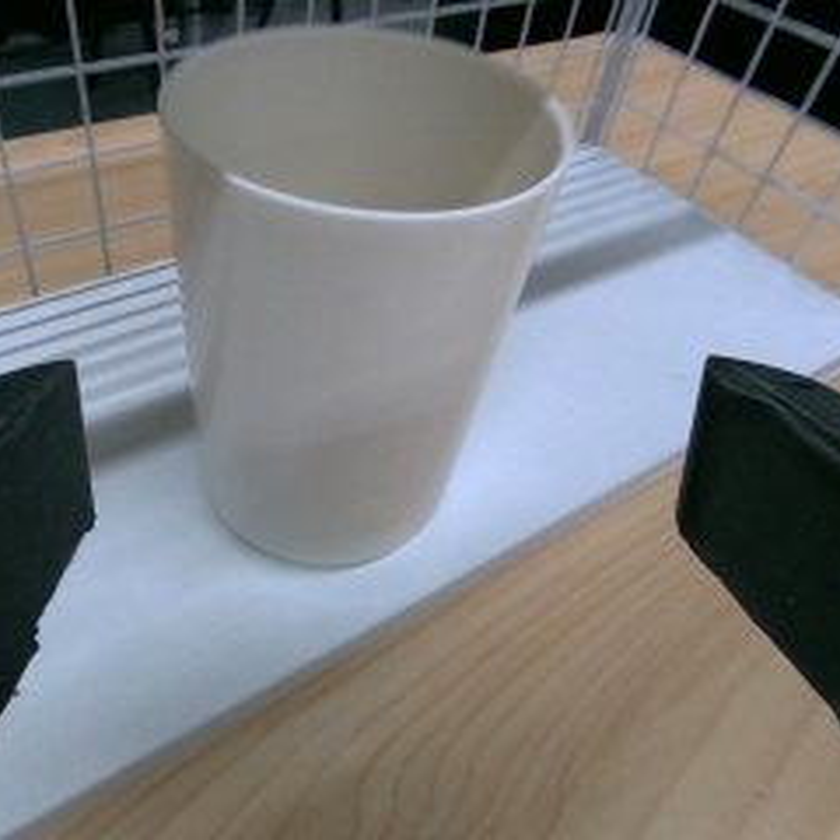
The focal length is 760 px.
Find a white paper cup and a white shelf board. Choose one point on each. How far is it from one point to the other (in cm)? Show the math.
White paper cup: pixel (369, 148), depth ~ 17.1 cm
White shelf board: pixel (190, 621), depth ~ 17.7 cm
Offset in the image plane ~ 11.6 cm
Depth offset = 17.7 - 17.1 = 0.6 cm
Total distance = sqrt(offset in the image plane**2 + depth offset**2) = sqrt(11.6**2 + 0.6**2) = 11.6 cm
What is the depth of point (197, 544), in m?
0.191
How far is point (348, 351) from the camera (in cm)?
13.2
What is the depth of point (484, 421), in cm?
23.0
